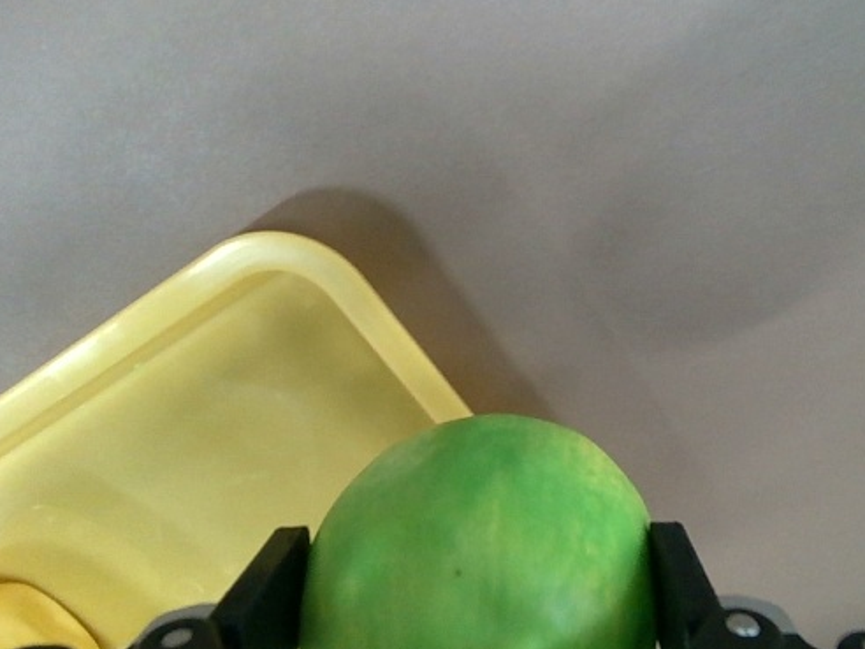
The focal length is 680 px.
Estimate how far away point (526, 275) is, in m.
0.268
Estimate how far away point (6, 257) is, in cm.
26.4
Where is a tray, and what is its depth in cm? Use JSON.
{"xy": [169, 386], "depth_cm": 28.5}
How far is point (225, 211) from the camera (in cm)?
25.7
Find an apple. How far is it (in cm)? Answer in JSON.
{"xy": [477, 567], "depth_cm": 12.5}
